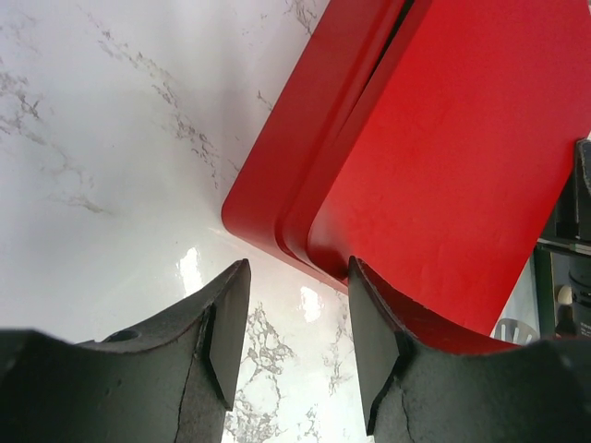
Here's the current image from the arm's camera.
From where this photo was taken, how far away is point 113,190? 16.2 centimeters or so.
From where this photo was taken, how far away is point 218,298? 10.0 centimeters or so.
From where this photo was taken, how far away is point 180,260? 18.4 centimeters or so.
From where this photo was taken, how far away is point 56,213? 15.0 centimeters or so.
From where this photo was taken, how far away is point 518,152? 22.9 centimeters or so.
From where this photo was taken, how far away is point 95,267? 16.2 centimeters or so.
